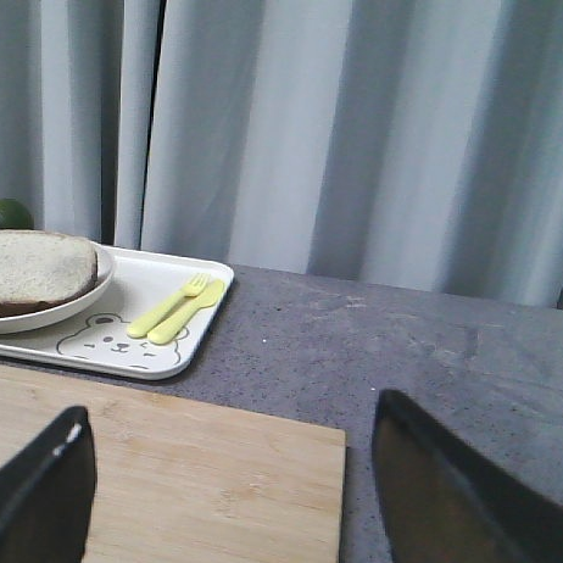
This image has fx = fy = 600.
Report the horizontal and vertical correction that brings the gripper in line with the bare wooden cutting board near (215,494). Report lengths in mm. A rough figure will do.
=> 12 mm left, 184 mm down
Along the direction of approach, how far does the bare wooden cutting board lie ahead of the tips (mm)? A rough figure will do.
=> 204 mm
